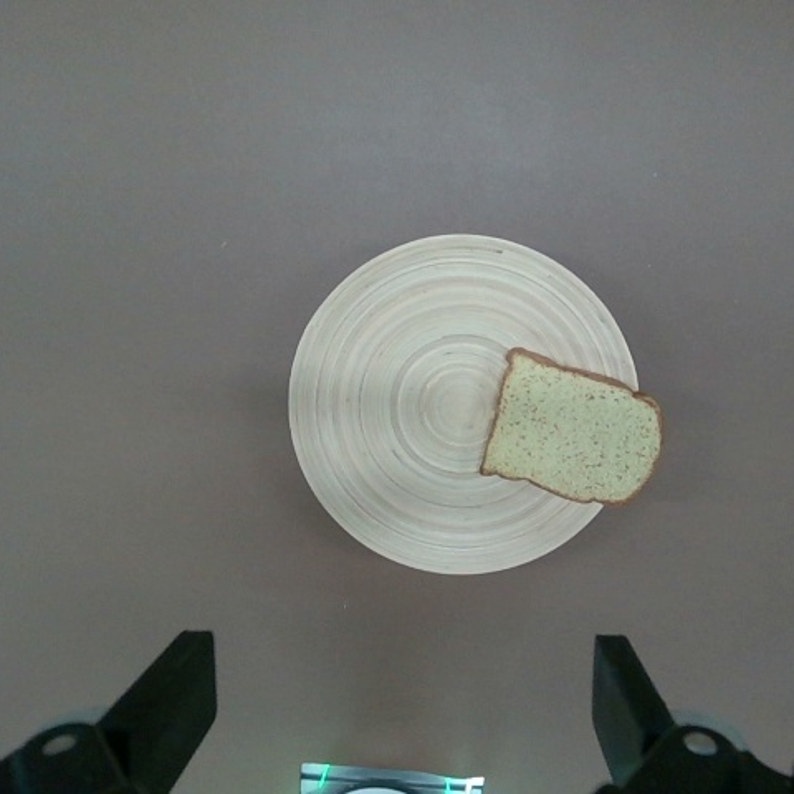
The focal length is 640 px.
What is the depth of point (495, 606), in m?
0.638
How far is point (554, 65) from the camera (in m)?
0.518
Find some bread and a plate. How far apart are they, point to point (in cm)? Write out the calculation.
Bread: at (573, 434), depth ≈ 54.3 cm
Plate: at (401, 354), depth ≈ 56.2 cm
Gap across the image ≈ 16.2 cm
Depth gap = 56.2 − 54.3 = 1.9 cm
Straight-line distance = √(gap across the image² + depth gap²) = √(16.2² + 1.9²) = 16.3 cm
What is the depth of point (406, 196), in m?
0.547
